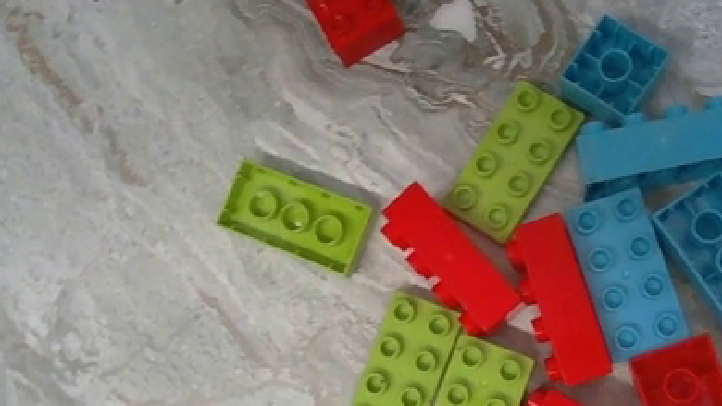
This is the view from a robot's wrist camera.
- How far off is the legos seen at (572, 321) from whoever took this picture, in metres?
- Somewhere near 0.271 m.
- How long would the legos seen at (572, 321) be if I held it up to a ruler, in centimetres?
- 6.4 cm.
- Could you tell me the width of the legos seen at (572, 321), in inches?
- Approximately 0.8 in.
